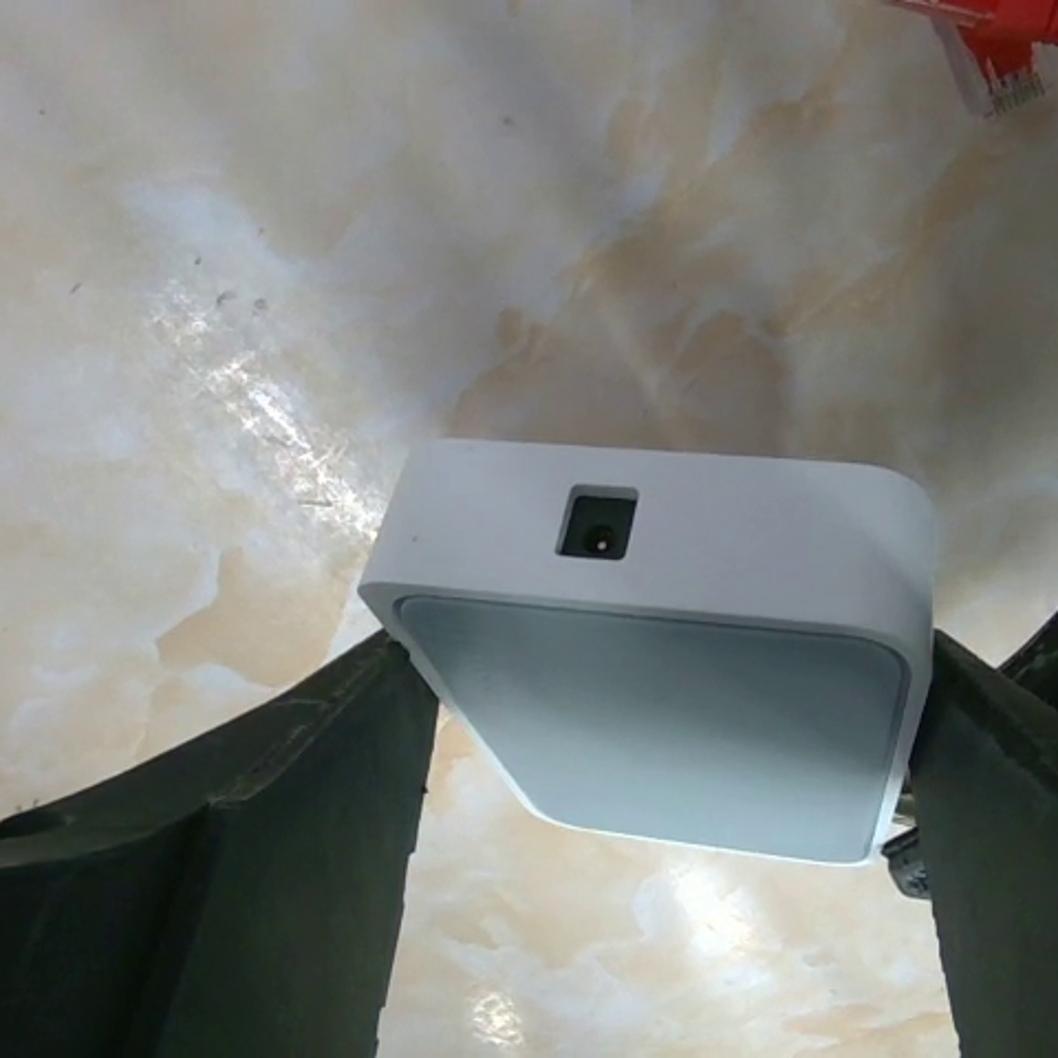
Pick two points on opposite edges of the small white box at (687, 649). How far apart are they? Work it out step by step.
Actual size ~ 6.8 cm
Opposite edges: (381, 621), (927, 671)
Size in the image = sqrt((927 - 381)**2 + (671 - 621)**2) = 548 px
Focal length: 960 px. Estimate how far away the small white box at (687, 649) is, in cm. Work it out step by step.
Distance = focal length * actual size / size in the image = 960 * 6.8 / 548 = 11.9 cm
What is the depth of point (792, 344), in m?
0.176
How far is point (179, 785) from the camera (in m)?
0.084
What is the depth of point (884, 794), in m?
0.144
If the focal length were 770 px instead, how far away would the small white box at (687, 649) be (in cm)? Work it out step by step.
Distance = focal length * actual size / size in the image = 770 * 6.8 / 548 = 9.6 cm
